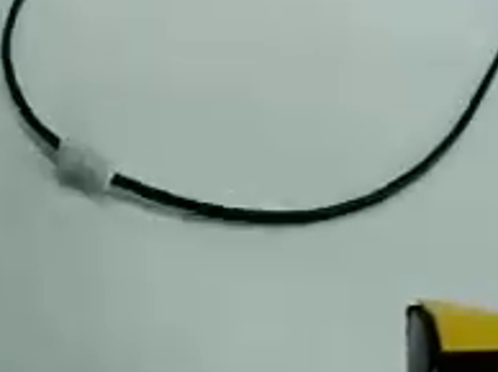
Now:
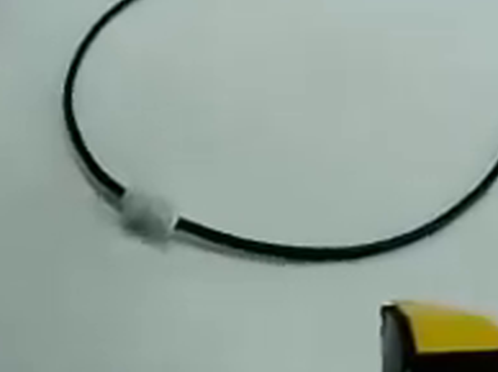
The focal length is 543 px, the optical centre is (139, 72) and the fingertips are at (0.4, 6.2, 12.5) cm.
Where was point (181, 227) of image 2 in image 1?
[117, 183]
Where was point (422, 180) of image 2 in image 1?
[373, 146]
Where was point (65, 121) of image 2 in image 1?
[2, 67]
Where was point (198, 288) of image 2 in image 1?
[137, 248]
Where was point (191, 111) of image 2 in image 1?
[132, 61]
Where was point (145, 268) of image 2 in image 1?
[80, 224]
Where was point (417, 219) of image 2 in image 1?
[369, 184]
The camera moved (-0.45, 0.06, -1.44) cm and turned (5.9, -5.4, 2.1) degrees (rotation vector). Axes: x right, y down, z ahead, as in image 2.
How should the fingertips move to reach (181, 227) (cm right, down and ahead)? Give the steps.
Match in image 1: (117, 183)
Lens distortion: too large to triangulate
Depth by eye ≈ 27.6 cm
Right of the camera ≈ 2.2 cm
Down from the camera ≈ 8.2 cm
From the fingertips = (right, down, depth) - fingertips = (2.2, 8.2, 27.6) - (0.4, 6.2, 12.5) = (1.8, 2.0, 15.1) cm
Between the fingers? no
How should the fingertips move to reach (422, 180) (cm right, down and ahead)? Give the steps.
Match in image 1: (373, 146)
Lens distortion: too large to triangulate
Depth by eye ≈ 27.9 cm
Right of the camera ≈ 16.4 cm
Down from the camera ≈ 6.3 cm
From the fingertips = (right, down, depth) - fingertips = (16.4, 6.3, 27.9) - (0.4, 6.2, 12.5) = (16.0, 0.1, 15.4) cm
Between the fingers? no
